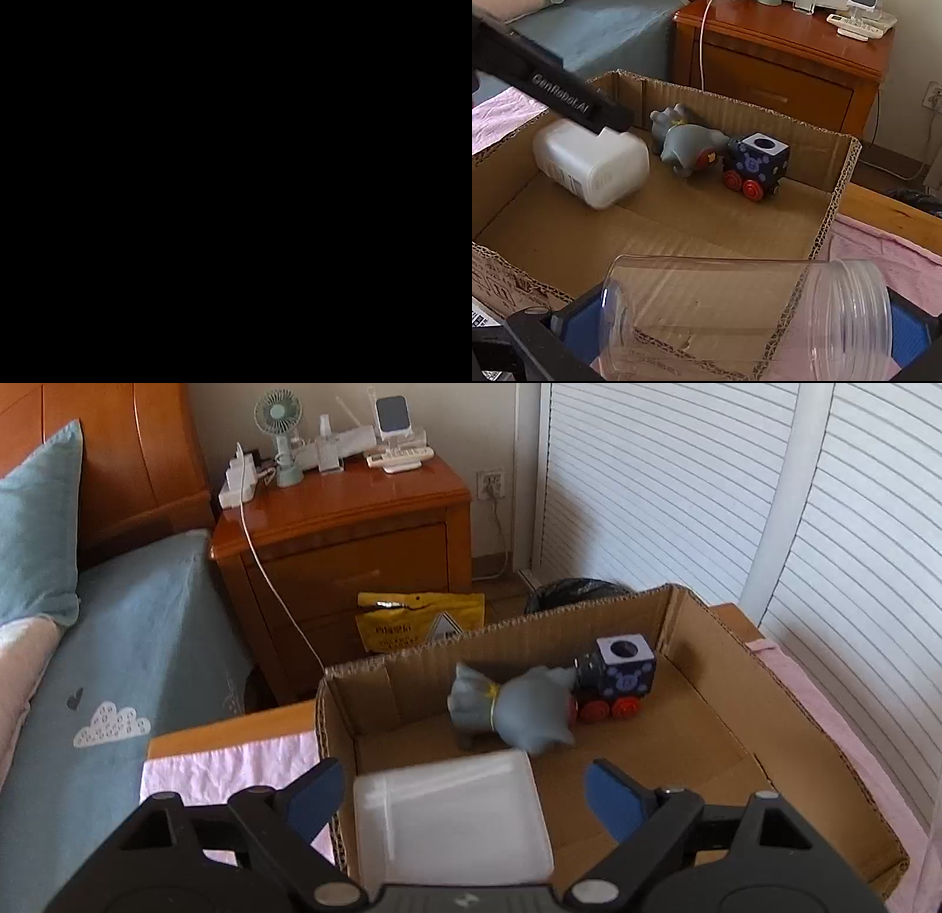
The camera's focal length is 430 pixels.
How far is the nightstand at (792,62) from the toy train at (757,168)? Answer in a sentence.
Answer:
It's about 60.4 centimetres.
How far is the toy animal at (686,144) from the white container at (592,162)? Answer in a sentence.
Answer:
It's about 8.4 centimetres.
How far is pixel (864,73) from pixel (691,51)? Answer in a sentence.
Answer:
It's about 39.6 centimetres.
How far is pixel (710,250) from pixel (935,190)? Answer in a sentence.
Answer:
It's about 123.5 centimetres.
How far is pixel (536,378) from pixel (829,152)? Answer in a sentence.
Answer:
It's about 34.1 centimetres.
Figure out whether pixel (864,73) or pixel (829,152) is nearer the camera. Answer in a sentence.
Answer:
I'd say pixel (829,152).
